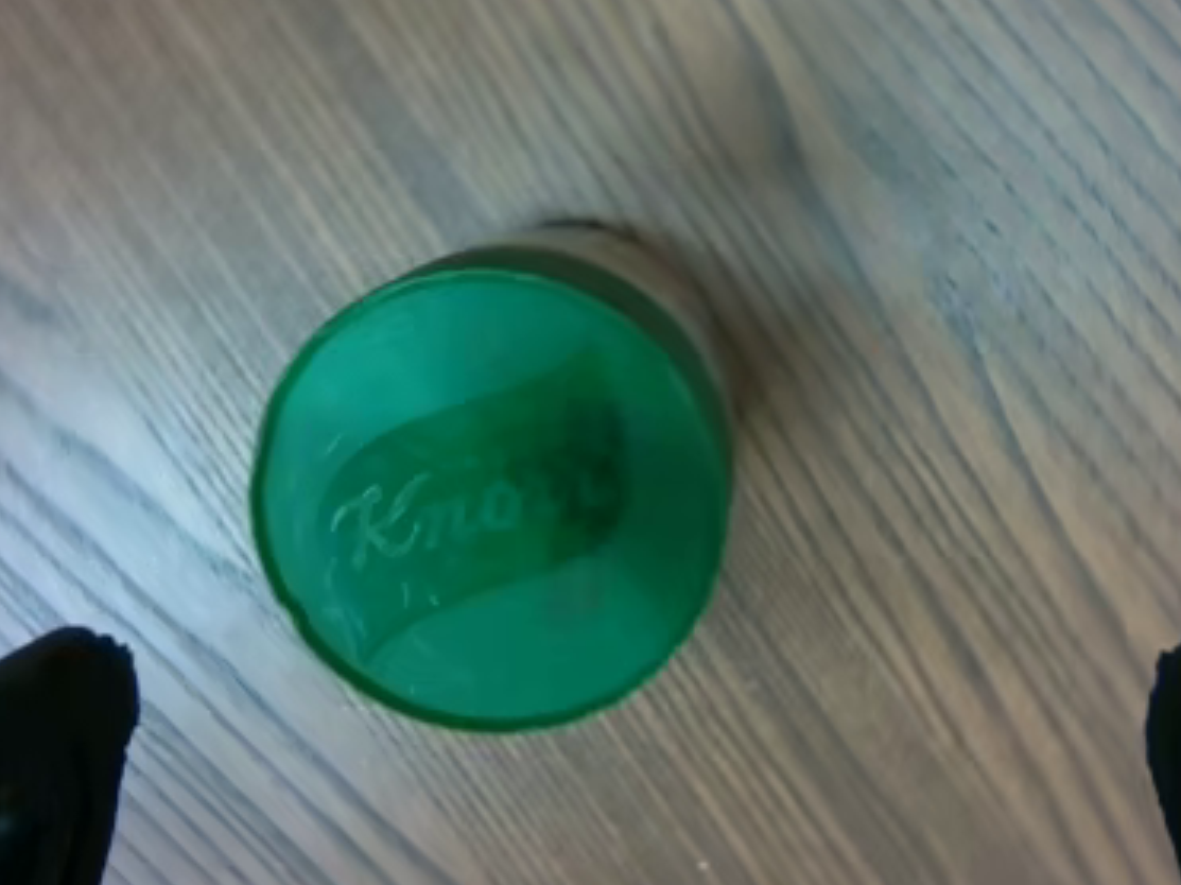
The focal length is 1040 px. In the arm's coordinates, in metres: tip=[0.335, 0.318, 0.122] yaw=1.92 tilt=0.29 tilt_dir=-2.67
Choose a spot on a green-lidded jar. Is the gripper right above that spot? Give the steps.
Green-lidded jar: at (495, 437)
Where the gripper would land: (671, 530)
Offset right in the image ≈ -0.024 m
Offset up in the image ≈ 0.012 m
Image right, in the arm's axes = (cos(yaw), sin(yaw)) = (cos(1.92), sin(1.92)) = (-0.342, 0.940)
Image up, in the arm's axes = (-sin(yaw), cos(yaw)) = (-0.940, -0.342)
Move = offset right × image right + offset up × image up = -0.024 × (-0.342, 0.940) + 0.012 × (-0.940, -0.342) = (-0.003, -0.027) m
Target = tip + move = (0.335, 0.318) + (-0.003, -0.027) = (0.332, 0.291) m
Distance to move = √((-0.003)² + (-0.027)²) = 0.027 m
Lined up (within 0.02 m)? 0.027 ≥ 0.02, so no
